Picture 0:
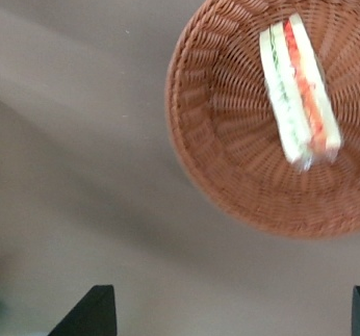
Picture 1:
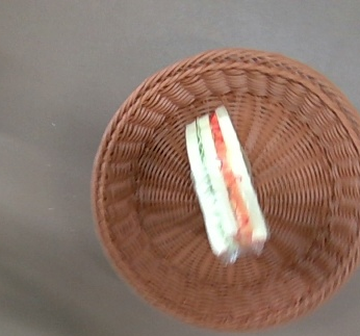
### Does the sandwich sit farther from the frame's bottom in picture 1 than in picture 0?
no

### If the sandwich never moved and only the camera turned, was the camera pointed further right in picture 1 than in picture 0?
yes

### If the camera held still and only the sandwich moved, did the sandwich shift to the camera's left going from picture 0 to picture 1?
yes

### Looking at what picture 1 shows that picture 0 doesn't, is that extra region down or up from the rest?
up

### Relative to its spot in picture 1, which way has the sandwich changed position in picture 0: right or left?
right

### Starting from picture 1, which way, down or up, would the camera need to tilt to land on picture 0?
down

